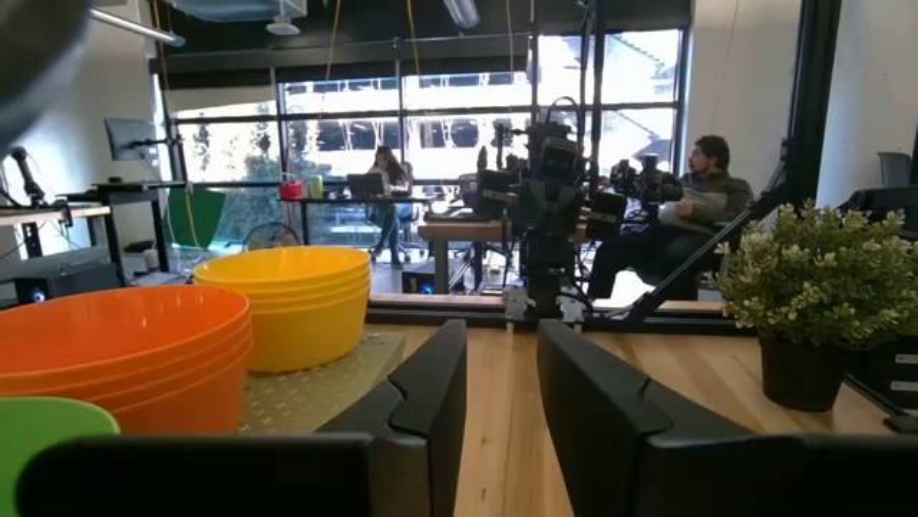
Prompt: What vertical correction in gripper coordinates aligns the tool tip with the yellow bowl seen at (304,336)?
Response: Down: 9.0 centimeters

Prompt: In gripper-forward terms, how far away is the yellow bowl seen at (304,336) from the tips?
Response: 16.6 centimeters

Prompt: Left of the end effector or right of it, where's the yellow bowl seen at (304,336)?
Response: Left

